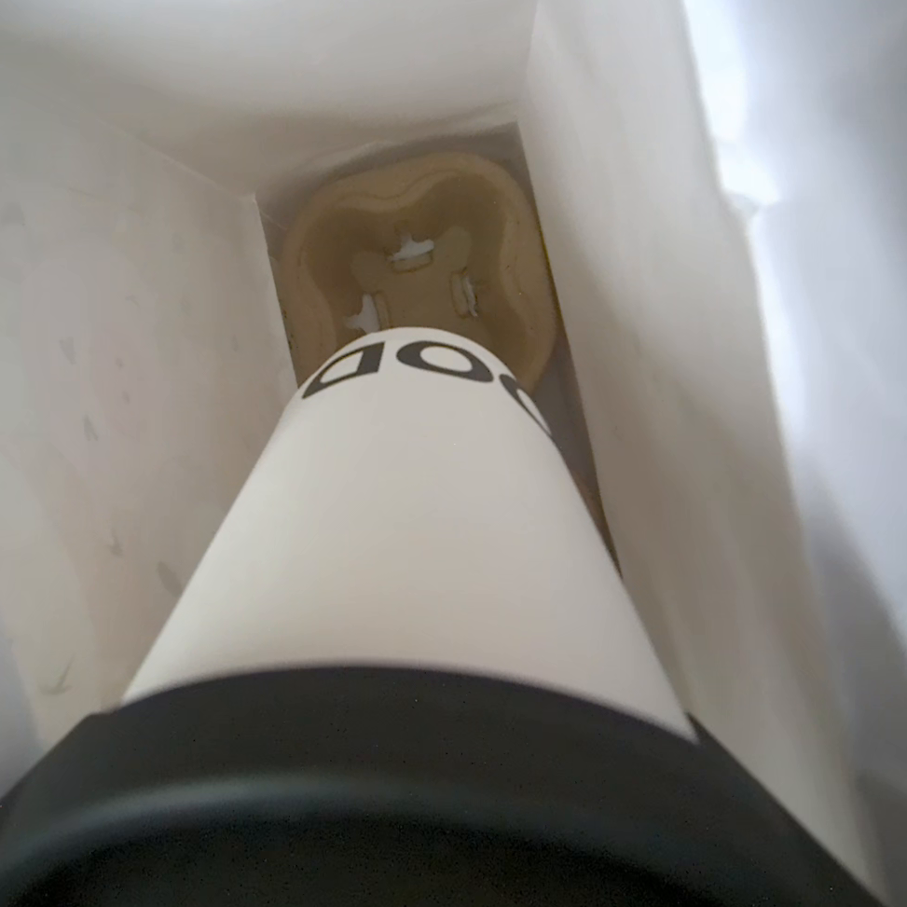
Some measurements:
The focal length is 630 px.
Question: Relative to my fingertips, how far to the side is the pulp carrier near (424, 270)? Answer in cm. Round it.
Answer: Right: 2 cm

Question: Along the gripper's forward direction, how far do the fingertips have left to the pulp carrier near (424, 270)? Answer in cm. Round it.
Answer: 20 cm

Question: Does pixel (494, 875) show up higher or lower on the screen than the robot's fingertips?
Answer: Lower

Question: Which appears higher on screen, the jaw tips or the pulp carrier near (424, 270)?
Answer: The pulp carrier near (424, 270)

